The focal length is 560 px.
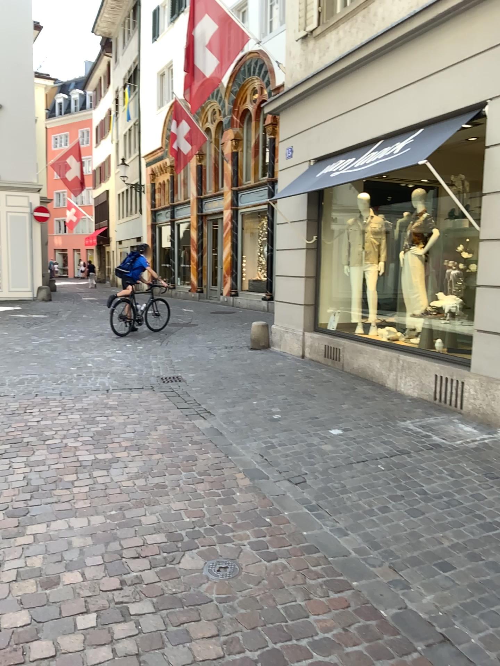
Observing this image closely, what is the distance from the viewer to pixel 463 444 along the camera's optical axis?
174 inches

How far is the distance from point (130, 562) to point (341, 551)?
42.5 inches

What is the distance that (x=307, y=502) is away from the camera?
3.48m

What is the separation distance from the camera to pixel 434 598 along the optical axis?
2531 mm

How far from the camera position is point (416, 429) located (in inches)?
189

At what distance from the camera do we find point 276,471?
397cm

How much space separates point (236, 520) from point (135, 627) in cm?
105

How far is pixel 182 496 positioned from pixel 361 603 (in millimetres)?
1371

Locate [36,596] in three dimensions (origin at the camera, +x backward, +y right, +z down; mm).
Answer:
(-2410, -928, 1146)

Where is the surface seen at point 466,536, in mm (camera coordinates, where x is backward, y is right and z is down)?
(-3078, 1188, 1133)

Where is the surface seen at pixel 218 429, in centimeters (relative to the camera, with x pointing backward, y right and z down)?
(-488, -28, 86)

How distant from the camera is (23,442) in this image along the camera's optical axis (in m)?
4.35

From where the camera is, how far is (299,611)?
239cm

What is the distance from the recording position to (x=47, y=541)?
2867mm

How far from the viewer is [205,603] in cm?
240

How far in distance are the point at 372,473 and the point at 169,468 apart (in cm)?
143
